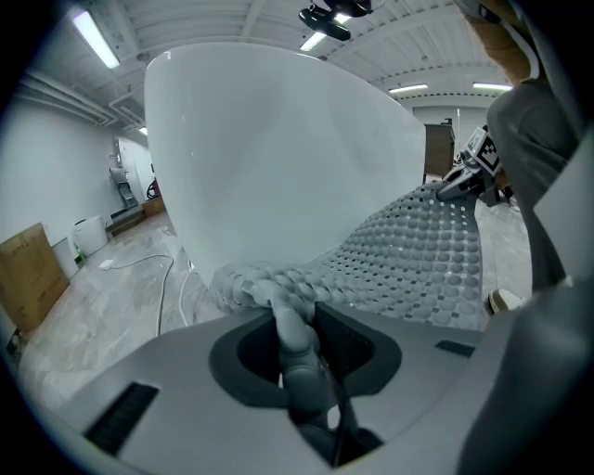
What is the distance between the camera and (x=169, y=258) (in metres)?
2.335
